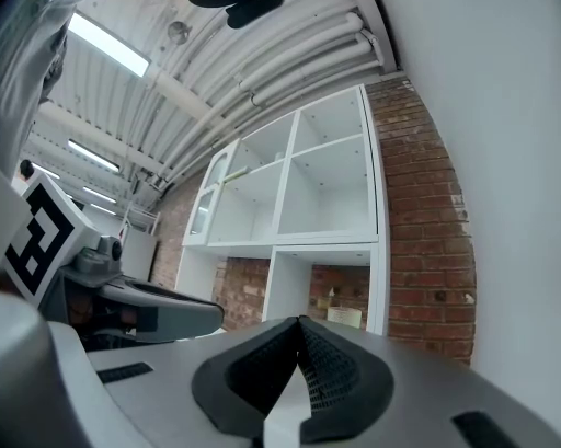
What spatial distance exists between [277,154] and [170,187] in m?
3.46

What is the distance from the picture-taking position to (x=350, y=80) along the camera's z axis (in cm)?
97.8

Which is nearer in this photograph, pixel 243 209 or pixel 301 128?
pixel 301 128

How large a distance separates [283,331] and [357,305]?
57.7 cm

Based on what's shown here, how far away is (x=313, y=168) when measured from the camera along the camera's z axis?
59.3 cm

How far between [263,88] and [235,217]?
3.876 ft

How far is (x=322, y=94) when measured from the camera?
1141mm

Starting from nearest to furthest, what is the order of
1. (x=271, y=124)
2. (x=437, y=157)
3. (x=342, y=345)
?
1. (x=342, y=345)
2. (x=437, y=157)
3. (x=271, y=124)

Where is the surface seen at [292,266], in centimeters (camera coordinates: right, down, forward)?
(3.5, 13.5, 51.0)

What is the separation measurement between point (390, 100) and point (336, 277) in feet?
3.62

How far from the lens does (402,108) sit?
695 millimetres

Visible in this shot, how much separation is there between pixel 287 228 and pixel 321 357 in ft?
1.46

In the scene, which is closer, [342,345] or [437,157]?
[342,345]

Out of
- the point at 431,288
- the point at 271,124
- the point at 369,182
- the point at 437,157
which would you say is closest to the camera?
the point at 369,182

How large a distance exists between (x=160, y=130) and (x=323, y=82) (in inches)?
96.96

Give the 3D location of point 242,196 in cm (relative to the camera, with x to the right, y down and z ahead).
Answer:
(-20.6, -14.9, 89.6)

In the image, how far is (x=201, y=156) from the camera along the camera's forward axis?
1989 millimetres

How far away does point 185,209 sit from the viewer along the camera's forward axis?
206.0 cm

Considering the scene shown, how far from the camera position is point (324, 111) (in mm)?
643

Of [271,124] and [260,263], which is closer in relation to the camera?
[271,124]

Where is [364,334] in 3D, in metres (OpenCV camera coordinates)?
(0.044, 0.060, 0.072)

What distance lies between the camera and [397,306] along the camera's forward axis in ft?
1.46

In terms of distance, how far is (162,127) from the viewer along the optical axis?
6.800 ft
